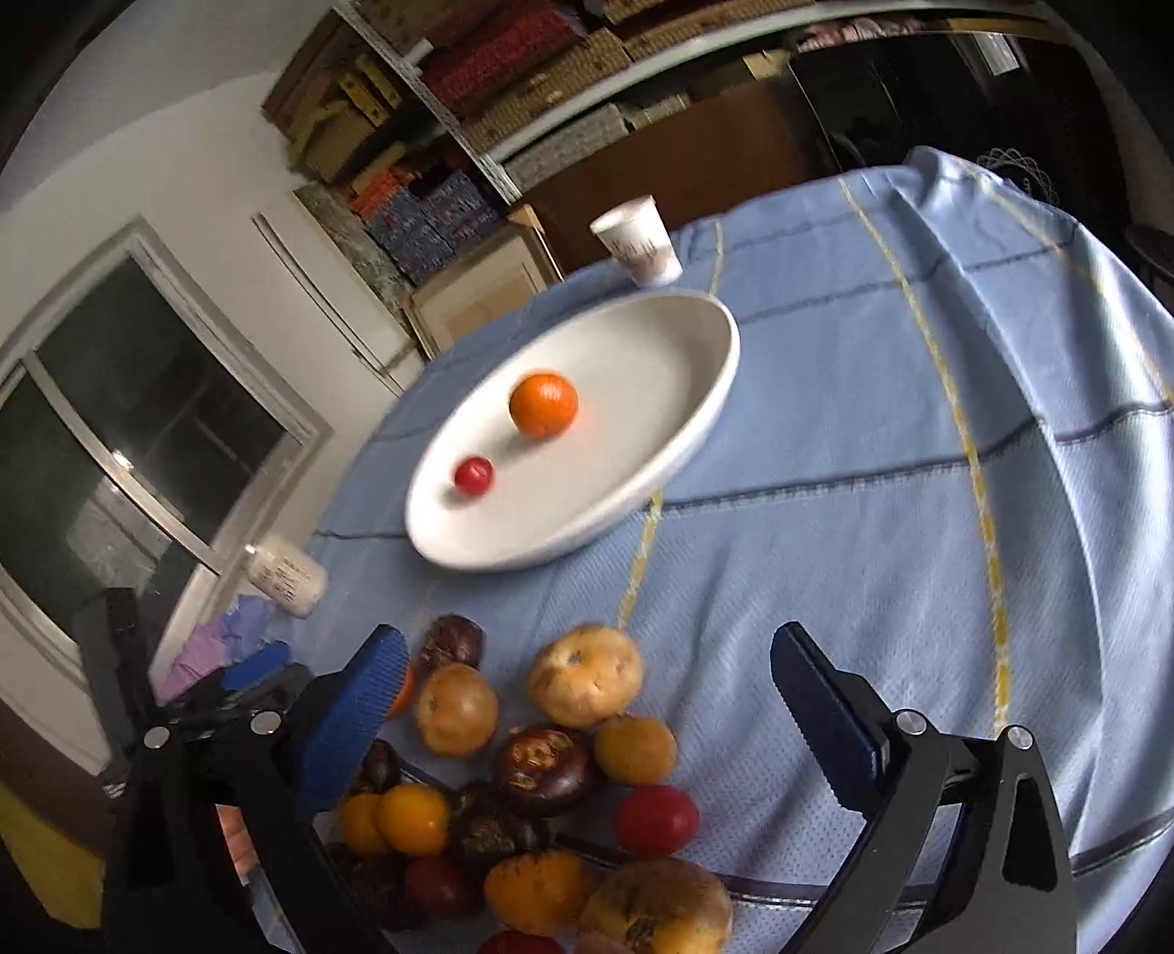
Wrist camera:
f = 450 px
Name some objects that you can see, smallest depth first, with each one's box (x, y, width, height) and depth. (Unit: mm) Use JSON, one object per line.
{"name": "red cherry tomato", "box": [613, 785, 88, 71], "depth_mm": 112}
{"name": "orange fruit", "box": [594, 716, 83, 70], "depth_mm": 135}
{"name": "dark brown chestnut", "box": [449, 782, 101, 99], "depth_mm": 137}
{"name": "dark brown chestnut", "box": [492, 724, 113, 94], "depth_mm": 140}
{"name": "orange fruit", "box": [375, 784, 75, 72], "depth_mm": 146}
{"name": "orange fruit", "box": [338, 794, 52, 63], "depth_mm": 150}
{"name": "brown potato", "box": [527, 625, 116, 104], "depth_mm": 156}
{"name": "brown potato", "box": [415, 664, 83, 93], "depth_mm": 176}
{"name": "dark brown chestnut", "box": [349, 739, 52, 56], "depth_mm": 190}
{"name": "dark brown chestnut", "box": [418, 614, 67, 65], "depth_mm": 219}
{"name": "orange fruit", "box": [509, 372, 70, 66], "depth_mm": 295}
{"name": "red cherry tomato", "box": [453, 456, 41, 41], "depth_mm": 306}
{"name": "white oval plate", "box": [405, 290, 335, 281], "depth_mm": 306}
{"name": "white paper cup", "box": [590, 196, 92, 91], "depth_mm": 386}

